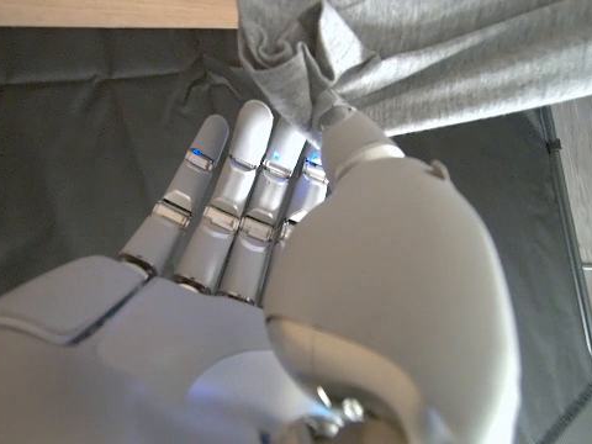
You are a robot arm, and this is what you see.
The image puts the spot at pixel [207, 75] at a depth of 12.8 in.
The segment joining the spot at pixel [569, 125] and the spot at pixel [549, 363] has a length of 20.6 in.
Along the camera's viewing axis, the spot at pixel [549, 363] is 27.6 in out.
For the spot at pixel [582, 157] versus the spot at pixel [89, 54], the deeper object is the spot at pixel [582, 157].
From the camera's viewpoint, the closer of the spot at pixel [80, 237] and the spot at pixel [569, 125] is the spot at pixel [80, 237].
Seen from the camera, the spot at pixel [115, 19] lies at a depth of 10.4 in.
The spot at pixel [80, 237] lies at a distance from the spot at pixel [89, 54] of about 6.8 in.
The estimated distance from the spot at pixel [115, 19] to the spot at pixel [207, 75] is 4.1 in.
